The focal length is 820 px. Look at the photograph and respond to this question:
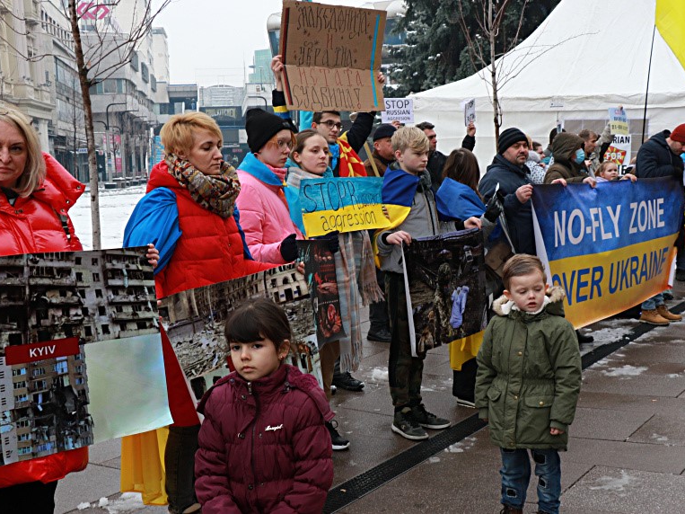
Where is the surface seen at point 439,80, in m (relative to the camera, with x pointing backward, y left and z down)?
(-26.07, -3.10, -5.64)

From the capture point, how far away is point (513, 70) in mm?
18577

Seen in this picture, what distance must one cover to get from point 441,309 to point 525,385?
1594mm

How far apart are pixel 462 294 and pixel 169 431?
7.36ft

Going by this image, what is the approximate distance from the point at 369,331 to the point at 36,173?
18.2ft

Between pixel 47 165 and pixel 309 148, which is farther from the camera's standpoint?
pixel 309 148

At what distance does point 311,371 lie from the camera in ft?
12.7

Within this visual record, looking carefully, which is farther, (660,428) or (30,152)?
(660,428)

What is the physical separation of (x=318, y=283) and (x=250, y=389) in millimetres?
1780

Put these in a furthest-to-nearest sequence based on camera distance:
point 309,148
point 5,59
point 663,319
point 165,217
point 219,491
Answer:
1. point 5,59
2. point 663,319
3. point 309,148
4. point 165,217
5. point 219,491

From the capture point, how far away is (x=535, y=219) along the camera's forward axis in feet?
20.2

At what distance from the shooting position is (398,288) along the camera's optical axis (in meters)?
5.09

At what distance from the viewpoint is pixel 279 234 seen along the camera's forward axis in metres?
4.39

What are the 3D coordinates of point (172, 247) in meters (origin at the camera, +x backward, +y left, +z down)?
(-3.53, 0.73, -0.04)

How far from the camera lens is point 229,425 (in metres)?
2.73

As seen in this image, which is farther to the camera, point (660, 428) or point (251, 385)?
point (660, 428)

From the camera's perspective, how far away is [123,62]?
973 cm

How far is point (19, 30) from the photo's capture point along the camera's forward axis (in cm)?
4838

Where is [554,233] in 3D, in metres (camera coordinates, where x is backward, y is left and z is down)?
(-6.33, -1.65, -0.19)

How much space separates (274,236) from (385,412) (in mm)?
1900

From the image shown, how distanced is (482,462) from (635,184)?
4062 mm

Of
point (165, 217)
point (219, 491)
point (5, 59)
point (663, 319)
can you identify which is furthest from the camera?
point (5, 59)

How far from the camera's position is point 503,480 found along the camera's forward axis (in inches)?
145
